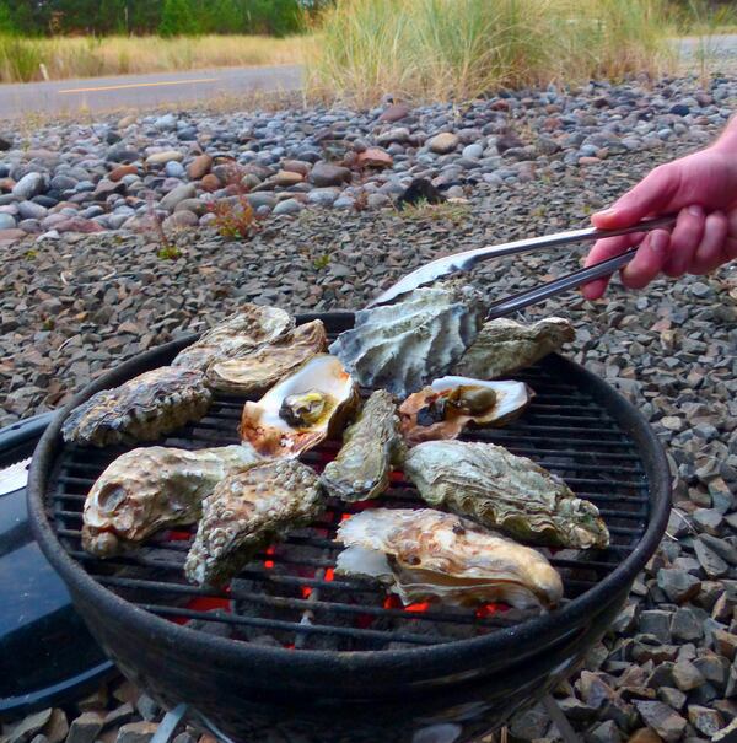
proximity winner the grill rim vs the metal tongs: The grill rim.
the grilled oyster at [444, 560] z-depth: 65.7 cm.
width across the metal tongs: 4.6 cm.
